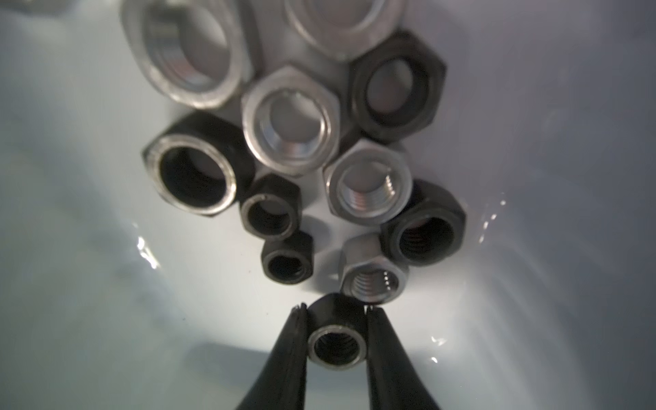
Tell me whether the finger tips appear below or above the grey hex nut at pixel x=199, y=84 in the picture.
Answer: below
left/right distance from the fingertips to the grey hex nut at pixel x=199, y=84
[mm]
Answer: 32 to the left
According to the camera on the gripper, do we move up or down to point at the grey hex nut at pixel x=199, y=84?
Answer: up
